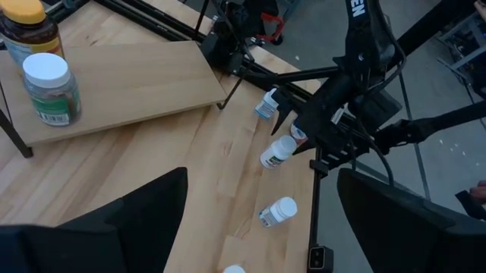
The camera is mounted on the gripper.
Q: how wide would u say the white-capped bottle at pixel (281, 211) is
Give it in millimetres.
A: about 39 mm
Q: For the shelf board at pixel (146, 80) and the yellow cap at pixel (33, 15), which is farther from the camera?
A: the shelf board
